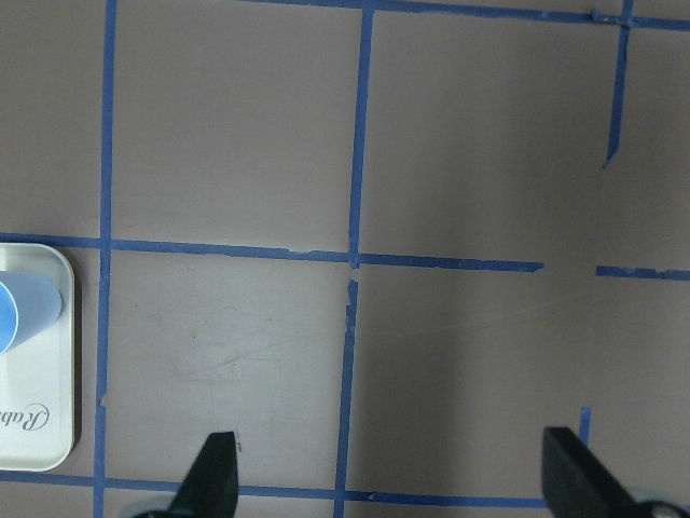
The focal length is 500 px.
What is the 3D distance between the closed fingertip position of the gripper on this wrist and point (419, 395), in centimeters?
35.2

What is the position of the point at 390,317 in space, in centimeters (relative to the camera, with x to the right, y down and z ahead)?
(4.2, 5.6, 49.3)

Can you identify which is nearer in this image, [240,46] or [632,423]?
[240,46]

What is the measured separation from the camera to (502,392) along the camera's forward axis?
500 mm

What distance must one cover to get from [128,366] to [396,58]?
39.6 centimetres

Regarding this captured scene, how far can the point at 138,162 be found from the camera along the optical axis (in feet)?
1.575

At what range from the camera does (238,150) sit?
0.480m

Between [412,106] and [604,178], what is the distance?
199mm

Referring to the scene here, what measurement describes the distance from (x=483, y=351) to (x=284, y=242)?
0.737 ft

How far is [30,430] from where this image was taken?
495 millimetres

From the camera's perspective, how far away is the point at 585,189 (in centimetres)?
48.6

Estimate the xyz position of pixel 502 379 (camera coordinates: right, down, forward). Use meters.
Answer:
(0.154, 0.118, 0.499)

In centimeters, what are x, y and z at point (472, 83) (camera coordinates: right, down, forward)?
(11.9, -17.0, 47.8)

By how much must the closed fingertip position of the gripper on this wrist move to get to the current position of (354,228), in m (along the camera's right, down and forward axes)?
(-0.007, -0.089, 0.326)

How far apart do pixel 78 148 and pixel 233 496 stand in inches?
17.39

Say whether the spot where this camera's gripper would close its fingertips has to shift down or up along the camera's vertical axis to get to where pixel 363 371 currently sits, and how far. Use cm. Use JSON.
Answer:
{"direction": "down", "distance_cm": 5.2}

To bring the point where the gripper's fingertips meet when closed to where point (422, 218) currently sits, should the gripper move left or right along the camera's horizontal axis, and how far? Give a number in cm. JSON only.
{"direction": "right", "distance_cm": 6.0}

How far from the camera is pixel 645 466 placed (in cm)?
50.7

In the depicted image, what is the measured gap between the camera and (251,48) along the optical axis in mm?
473

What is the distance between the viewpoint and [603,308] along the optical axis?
495mm

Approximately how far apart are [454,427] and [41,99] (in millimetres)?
513

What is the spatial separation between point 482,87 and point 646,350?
30.6 centimetres

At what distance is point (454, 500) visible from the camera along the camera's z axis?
50.7cm
